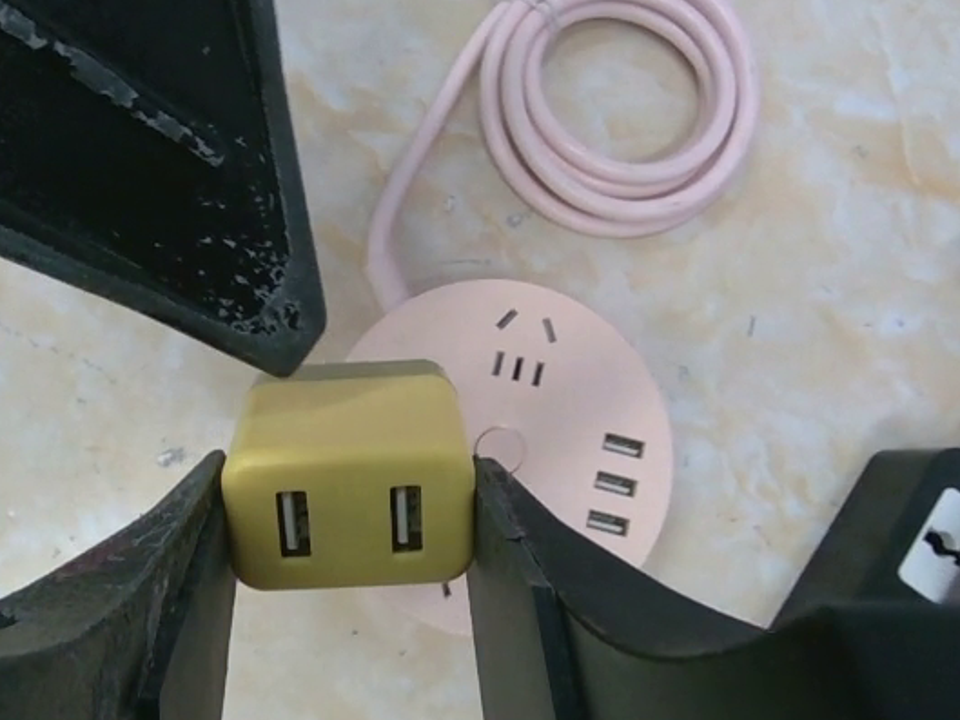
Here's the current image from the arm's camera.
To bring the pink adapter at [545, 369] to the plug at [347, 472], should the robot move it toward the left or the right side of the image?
left
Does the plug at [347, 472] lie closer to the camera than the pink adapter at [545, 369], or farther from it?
closer
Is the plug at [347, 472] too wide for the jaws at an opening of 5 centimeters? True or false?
false
